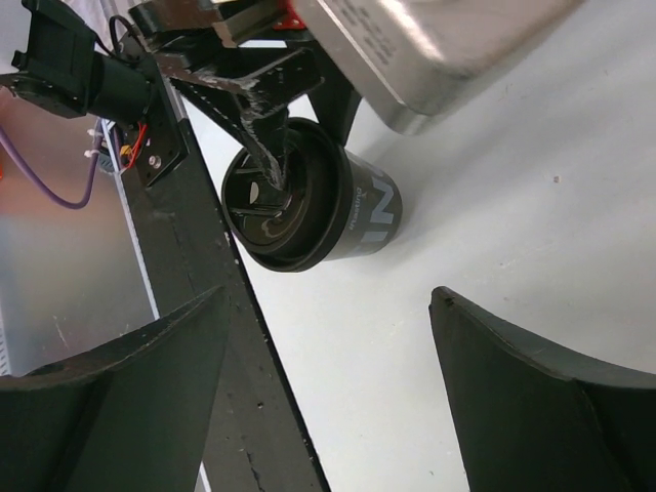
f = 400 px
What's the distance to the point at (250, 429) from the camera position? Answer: about 34.6 cm
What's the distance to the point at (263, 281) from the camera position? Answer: about 35.5 cm
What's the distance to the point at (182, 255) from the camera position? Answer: about 40.5 cm
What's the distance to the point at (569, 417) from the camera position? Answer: about 6.3 cm
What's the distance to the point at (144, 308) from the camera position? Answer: about 43.0 cm
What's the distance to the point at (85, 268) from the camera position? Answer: about 49.7 cm
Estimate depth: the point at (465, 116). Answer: about 27.5 cm
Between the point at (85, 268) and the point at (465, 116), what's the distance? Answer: about 47.2 cm
